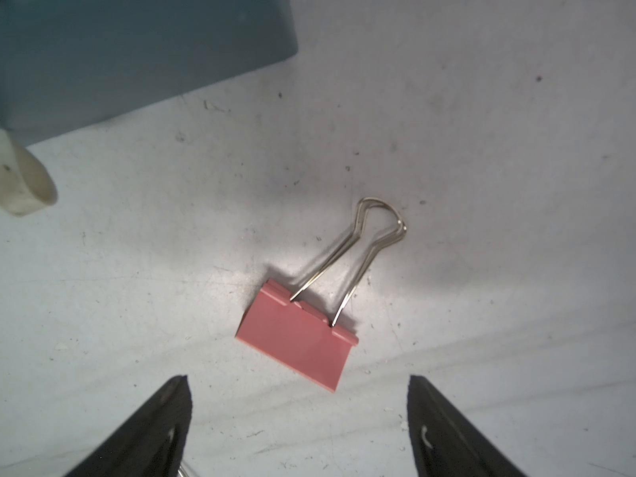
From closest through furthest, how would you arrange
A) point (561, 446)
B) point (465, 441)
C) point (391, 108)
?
point (465, 441), point (391, 108), point (561, 446)

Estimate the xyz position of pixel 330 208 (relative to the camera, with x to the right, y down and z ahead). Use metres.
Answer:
(0.004, -0.011, 0.107)

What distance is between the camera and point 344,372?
0.14m

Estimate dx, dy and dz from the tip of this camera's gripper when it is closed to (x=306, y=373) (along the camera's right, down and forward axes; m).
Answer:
(0.001, 0.006, 0.025)

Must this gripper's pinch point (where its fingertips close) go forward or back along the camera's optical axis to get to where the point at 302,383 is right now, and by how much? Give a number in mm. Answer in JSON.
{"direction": "forward", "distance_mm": 46}

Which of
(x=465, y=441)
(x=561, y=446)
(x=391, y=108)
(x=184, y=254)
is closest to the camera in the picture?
(x=465, y=441)

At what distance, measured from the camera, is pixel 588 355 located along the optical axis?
125 mm

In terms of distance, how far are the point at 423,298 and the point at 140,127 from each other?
133 millimetres

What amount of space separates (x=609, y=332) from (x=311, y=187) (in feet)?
0.45

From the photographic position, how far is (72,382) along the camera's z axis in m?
0.15

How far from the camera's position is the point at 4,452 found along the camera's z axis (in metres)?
0.18

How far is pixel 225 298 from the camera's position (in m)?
0.12

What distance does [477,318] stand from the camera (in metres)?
0.12

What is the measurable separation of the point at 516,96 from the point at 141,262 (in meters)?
0.16

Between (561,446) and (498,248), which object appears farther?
(561,446)

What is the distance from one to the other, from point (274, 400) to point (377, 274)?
0.09 meters

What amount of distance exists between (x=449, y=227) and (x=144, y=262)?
0.13 meters

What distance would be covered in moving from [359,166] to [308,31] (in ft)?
0.15

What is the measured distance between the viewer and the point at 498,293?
117mm

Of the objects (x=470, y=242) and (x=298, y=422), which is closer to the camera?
(x=470, y=242)

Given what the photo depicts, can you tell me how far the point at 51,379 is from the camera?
15.2 centimetres

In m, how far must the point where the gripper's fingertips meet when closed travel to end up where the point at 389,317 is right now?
0.05

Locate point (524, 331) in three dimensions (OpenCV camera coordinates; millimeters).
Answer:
(89, 38, 123)

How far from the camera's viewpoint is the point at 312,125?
97 millimetres

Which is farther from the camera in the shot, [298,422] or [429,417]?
[298,422]

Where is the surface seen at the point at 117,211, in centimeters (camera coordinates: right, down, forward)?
(-8.9, -1.1, 11.2)

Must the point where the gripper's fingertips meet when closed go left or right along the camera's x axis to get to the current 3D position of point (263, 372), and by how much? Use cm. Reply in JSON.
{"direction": "left", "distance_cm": 2.3}
